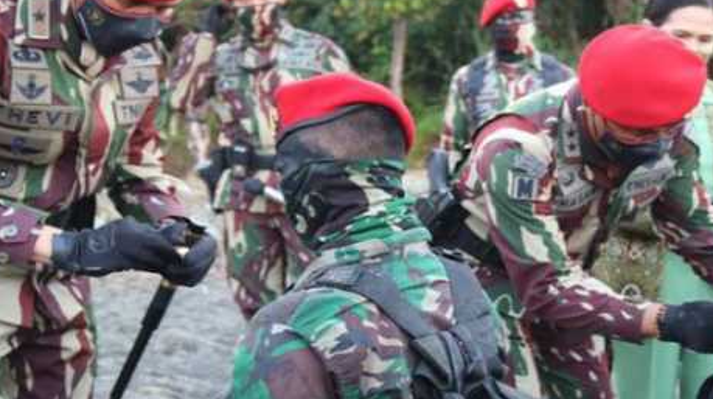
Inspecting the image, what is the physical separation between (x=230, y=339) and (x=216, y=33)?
1.62m

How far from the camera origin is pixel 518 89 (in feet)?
31.8

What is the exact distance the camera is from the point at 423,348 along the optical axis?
3473 millimetres

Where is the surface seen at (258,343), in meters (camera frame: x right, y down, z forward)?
(-0.18, 0.27, 3.45)

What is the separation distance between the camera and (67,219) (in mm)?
4907

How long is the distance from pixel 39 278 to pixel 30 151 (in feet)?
1.10

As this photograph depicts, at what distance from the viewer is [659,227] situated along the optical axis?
213 inches

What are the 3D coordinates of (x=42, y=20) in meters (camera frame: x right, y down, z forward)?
(-0.77, -0.44, 4.55)

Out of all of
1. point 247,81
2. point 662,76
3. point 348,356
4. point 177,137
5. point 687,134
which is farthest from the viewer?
point 177,137

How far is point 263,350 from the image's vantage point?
3440 millimetres

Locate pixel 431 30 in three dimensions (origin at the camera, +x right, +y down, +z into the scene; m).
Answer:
(0.76, -1.73, 18.80)

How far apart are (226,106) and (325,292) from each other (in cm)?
525

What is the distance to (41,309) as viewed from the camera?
476cm

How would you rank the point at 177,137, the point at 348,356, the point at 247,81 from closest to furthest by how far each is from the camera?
the point at 348,356 → the point at 247,81 → the point at 177,137

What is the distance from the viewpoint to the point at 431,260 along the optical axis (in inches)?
145

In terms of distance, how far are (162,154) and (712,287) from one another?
5.96 ft

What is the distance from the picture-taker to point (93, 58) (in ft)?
15.2

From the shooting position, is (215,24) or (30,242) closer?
(30,242)

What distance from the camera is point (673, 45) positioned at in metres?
4.59

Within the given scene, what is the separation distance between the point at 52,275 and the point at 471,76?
207 inches

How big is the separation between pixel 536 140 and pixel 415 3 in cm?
1266

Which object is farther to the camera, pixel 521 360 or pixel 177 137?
pixel 177 137
